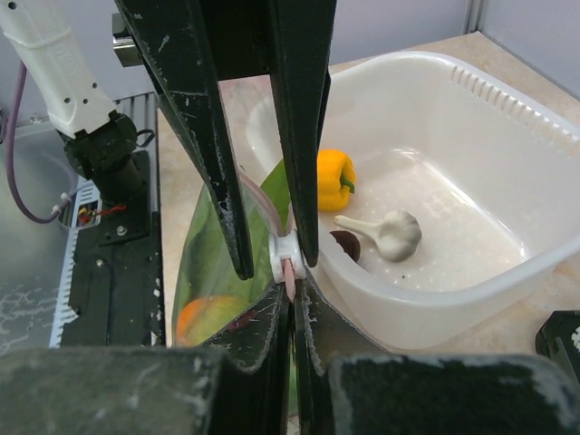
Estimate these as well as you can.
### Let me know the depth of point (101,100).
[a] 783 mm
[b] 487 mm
[b]

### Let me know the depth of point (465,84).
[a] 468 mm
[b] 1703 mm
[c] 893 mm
[a]

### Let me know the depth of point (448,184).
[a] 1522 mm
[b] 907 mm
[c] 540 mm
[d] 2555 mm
[c]

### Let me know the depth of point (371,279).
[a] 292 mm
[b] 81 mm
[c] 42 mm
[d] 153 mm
[a]

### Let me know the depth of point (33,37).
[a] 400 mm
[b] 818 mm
[a]

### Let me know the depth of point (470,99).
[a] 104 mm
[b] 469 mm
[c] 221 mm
[b]

